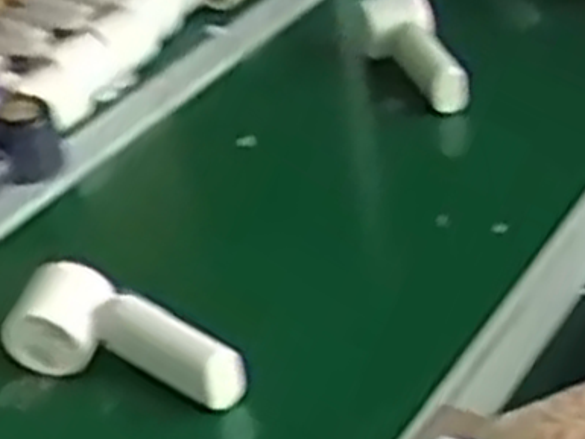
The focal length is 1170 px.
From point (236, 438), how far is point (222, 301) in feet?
1.566

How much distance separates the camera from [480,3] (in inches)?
49.57

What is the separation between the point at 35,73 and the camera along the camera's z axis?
1054 millimetres

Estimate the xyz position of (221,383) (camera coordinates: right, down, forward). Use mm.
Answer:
(-43, 99, 710)

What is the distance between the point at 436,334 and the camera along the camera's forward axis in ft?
4.058

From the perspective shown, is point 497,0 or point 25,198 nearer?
point 25,198

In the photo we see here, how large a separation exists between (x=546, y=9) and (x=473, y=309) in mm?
315

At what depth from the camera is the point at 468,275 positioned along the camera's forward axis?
1178mm

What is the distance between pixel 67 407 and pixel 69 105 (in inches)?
14.28

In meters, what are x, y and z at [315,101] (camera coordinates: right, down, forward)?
(0.025, -0.122, 1.224)

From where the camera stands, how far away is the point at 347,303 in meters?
1.242

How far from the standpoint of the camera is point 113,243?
115.9cm

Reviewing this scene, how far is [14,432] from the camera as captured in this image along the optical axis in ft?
2.531

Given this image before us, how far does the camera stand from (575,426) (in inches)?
23.80

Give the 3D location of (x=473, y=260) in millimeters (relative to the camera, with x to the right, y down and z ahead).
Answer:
(182, 41, 1166)

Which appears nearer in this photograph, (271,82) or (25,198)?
(25,198)

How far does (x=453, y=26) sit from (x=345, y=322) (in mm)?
353

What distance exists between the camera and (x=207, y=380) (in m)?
0.710

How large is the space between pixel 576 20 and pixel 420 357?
0.389 m

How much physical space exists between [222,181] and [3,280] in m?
0.296
